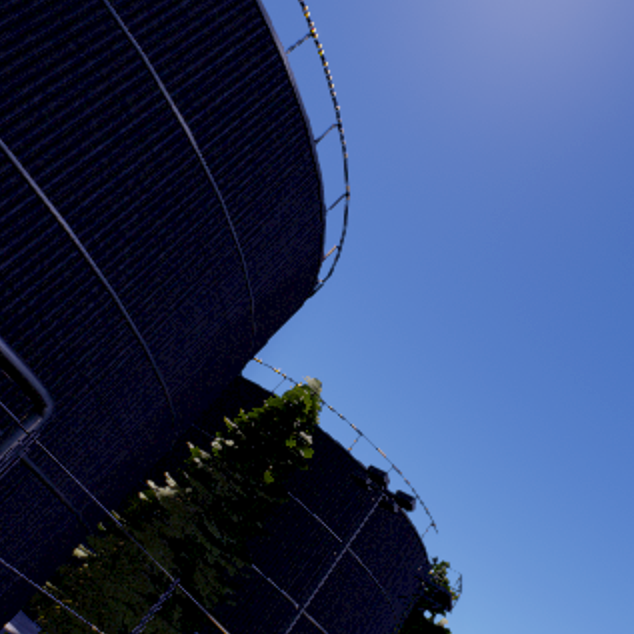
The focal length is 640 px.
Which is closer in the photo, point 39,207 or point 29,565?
point 39,207

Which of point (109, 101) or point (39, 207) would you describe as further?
point (109, 101)

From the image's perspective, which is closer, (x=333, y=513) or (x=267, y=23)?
(x=267, y=23)

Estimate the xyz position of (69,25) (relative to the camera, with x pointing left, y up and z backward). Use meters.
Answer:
(4.08, 4.74, -11.49)

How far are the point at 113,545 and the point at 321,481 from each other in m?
10.6

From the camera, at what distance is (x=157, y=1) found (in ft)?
40.9

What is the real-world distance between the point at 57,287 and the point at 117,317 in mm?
1362

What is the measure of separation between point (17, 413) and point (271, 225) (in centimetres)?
693

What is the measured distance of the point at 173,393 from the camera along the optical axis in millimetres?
14881

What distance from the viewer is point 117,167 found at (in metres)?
12.0

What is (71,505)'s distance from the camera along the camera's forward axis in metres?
13.4

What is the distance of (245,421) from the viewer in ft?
64.4

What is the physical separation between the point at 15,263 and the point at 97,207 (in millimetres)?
1749

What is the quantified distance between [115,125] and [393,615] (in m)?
24.8

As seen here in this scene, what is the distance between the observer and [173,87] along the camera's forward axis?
12.7 meters

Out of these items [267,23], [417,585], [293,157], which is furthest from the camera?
[417,585]

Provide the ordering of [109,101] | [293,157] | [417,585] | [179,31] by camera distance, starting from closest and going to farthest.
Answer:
[109,101] → [179,31] → [293,157] → [417,585]

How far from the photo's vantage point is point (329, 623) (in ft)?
81.1

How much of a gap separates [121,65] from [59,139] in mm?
1818

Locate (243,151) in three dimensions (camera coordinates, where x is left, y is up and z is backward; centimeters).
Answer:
(152, 338, -1403)

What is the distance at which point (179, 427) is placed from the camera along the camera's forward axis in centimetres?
1658

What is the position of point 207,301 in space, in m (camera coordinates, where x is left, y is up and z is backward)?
(2.41, 0.27, -14.42)

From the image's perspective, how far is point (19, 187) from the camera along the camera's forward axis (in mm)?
10873
